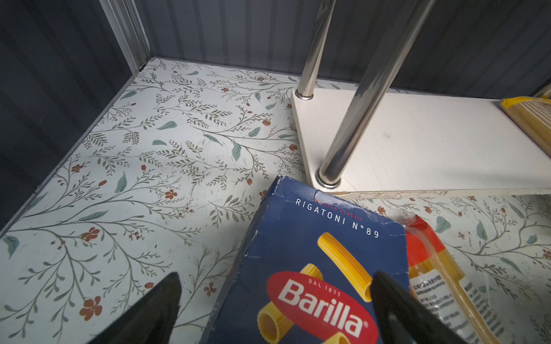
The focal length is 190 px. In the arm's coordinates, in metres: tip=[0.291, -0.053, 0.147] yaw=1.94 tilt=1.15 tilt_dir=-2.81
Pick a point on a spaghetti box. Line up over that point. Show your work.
Spaghetti box: at (295, 295)
Spot straight below the gripper: (265, 304)
Offset right in the picture ≈ 0.024 m
Offset up in the picture ≈ 0.006 m
Picture right, in the arm's axes = (cos(yaw), sin(yaw)) = (cos(1.94), sin(1.94)) = (-0.361, 0.933)
Picture up, in the arm's axes = (-sin(yaw), cos(yaw)) = (-0.933, -0.361)
Move = offset right × picture right + offset up × picture up = 0.024 × (-0.361, 0.933) + 0.006 × (-0.933, -0.361) = (-0.014, 0.020) m
Goal = tip + move = (0.291, -0.053) + (-0.014, 0.020) = (0.277, -0.033) m
Length of the move = √((-0.014)² + 0.020²) = 0.024 m
Lined up to begin with (within 0.02 m)? 0.024 ≥ 0.02, so no
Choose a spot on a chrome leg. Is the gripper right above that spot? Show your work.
Chrome leg: at (400, 35)
Spot straight below the gripper: (265, 304)
Offset right in the picture ≈ 0.070 m
Offset up in the picture ≈ 0.112 m
Picture right, in the arm's axes = (cos(yaw), sin(yaw)) = (cos(1.94), sin(1.94)) = (-0.361, 0.933)
Picture up, in the arm's axes = (-sin(yaw), cos(yaw)) = (-0.933, -0.361)
Move = offset right × picture right + offset up × picture up = 0.070 × (-0.361, 0.933) + 0.112 × (-0.933, -0.361) = (-0.130, 0.025) m
Goal = tip + move = (0.291, -0.053) + (-0.130, 0.025) = (0.161, -0.028) m
Length of the move = √((-0.130)² + 0.025²) = 0.132 m
Lined up (within 0.02 m)? 0.132 ≥ 0.02, so no
